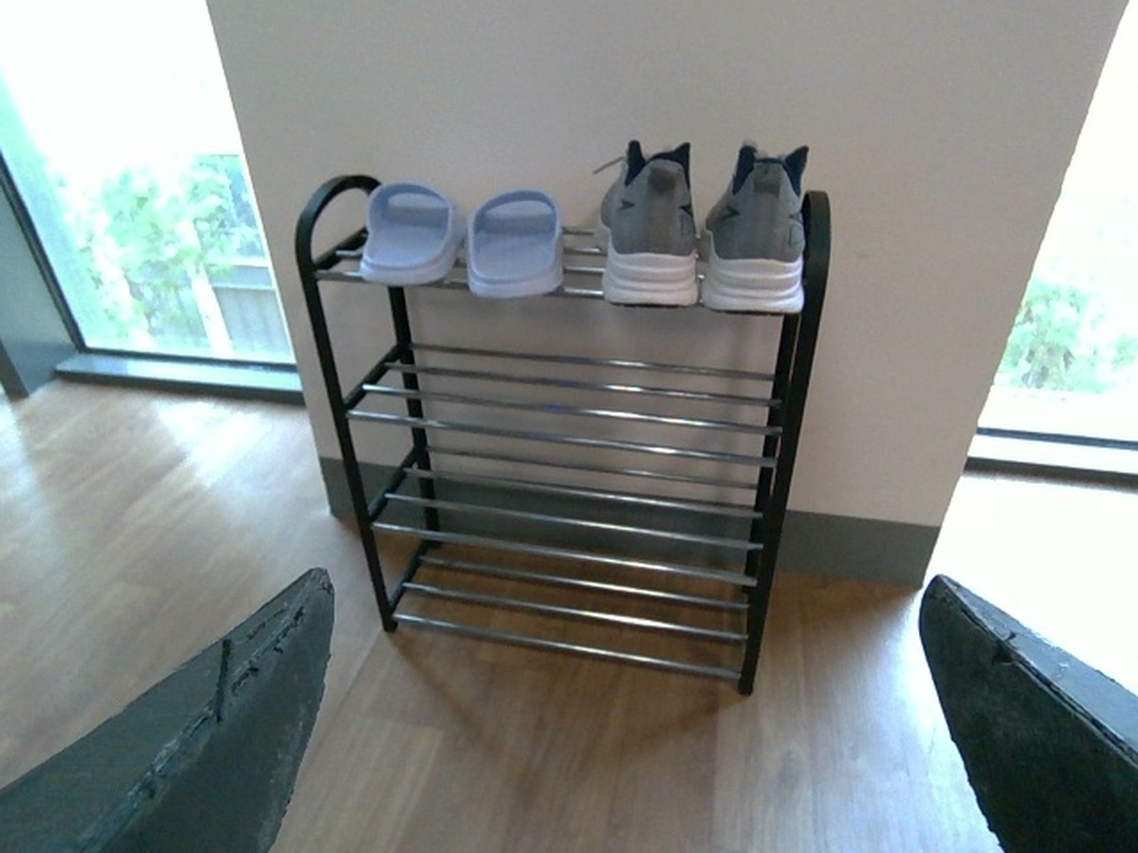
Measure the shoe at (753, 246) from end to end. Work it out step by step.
Real size ≈ 13.2 cm
Edges: (751, 309), (757, 148)
Size in the image = √((757 − 751)² + (309 − 148)²) = 161 px
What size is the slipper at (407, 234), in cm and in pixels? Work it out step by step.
Real size ≈ 9.2 cm
Edges: (368, 230), (462, 242)
Size in the image = √((462 − 368)² + (242 − 230)²) = 95 px
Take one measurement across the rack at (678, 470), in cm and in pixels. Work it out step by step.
Real size ≈ 51.0 cm
Edges: (335, 427), (797, 443)
Size in the image = √((797 − 335)² + (443 − 427)²) = 462 px
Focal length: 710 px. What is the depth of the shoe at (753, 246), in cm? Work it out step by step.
Distance = focal length × real size / size in the image = 710 × 13.2 / 161 = 58.2 cm
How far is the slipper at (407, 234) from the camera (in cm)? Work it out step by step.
Distance = focal length × real size / size in the image = 710 × 9.2 / 95 = 68.8 cm
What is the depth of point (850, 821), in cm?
74.4
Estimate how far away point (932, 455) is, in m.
0.906
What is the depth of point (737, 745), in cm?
82.1
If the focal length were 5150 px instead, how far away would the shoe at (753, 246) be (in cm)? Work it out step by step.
Distance = focal length × real size / size in the image = 5150 × 13.2 / 161 = 422.2 cm
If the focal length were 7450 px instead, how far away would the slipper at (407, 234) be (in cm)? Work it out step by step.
Distance = focal length × real size / size in the image = 7450 × 9.2 / 95 = 721.5 cm
